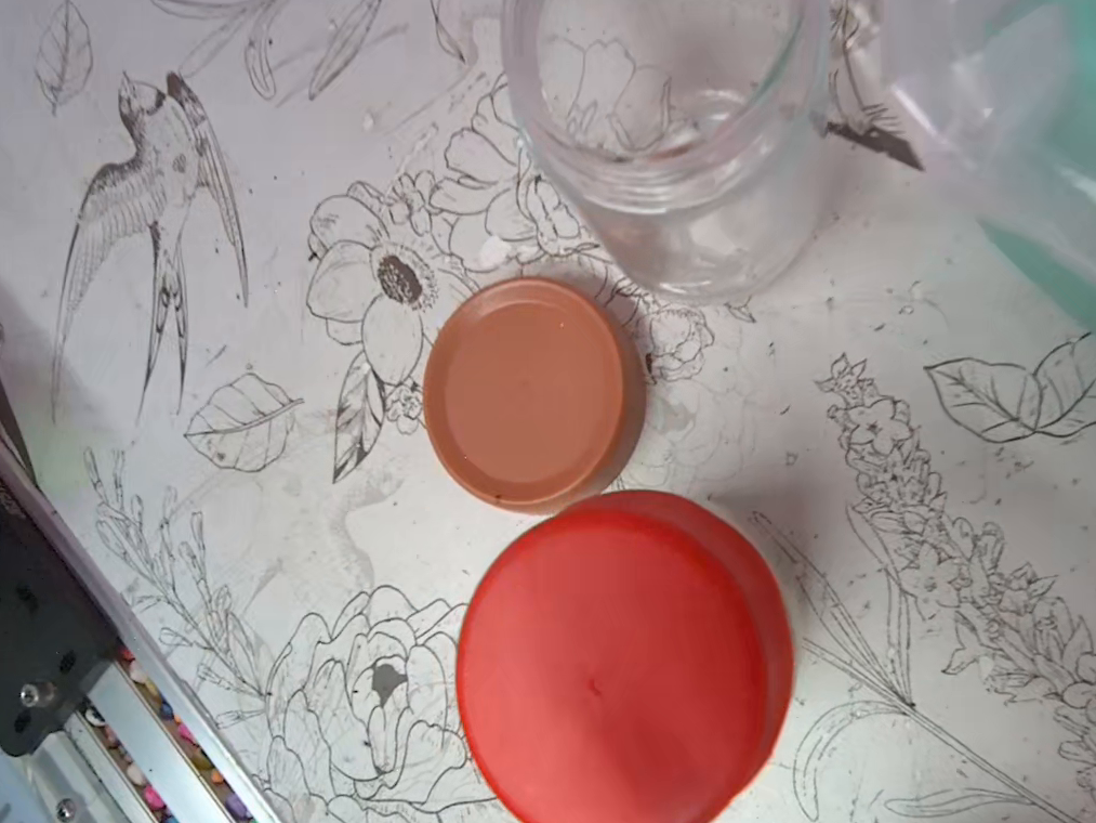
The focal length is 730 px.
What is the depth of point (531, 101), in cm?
19.1
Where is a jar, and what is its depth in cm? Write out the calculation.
Position in the image: (668, 12)
Opposite edges: (509, 83), (826, 83)
Apparent span = 826 - 509 = 317 px
Physical span ~ 8.2 cm
Distance from the camera = focal length * physical span / apparent span = 730 * 8.2 / 317 = 18.9 cm
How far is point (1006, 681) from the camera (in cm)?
24.8
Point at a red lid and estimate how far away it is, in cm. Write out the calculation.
Position in the image: (624, 653)
Opposite edges: (504, 551), (742, 788)
Apparent span = sqrt((742 - 504)**2 + (788 - 551)**2) = 336 px
Physical span ~ 6.3 cm
Distance from the camera = focal length * physical span / apparent span = 730 * 6.3 / 336 = 13.7 cm
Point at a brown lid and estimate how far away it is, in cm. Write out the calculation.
Position in the image: (531, 364)
Opposite edges: (429, 361), (638, 431)
Apparent span = sqrt((638 - 429)**2 + (431 - 361)**2) = 220 px
Physical span ~ 8.4 cm
Distance from the camera = focal length * physical span / apparent span = 730 * 8.4 / 220 = 27.9 cm
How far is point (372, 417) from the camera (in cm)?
30.4
